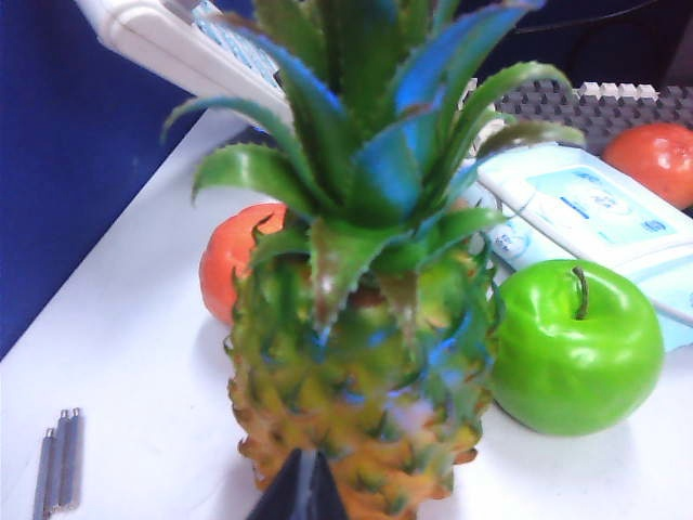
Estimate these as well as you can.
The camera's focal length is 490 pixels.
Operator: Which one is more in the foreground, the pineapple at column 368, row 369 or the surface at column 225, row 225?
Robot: The pineapple at column 368, row 369.
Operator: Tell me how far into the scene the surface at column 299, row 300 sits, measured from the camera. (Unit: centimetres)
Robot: ~14.4 cm.
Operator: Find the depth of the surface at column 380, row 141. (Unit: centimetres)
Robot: ~11.1 cm.
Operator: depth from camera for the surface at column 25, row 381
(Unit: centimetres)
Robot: ~25.8 cm.
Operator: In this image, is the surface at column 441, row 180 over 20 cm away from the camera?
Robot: No.
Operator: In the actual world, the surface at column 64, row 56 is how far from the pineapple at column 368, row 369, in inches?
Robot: ~10.1 in.
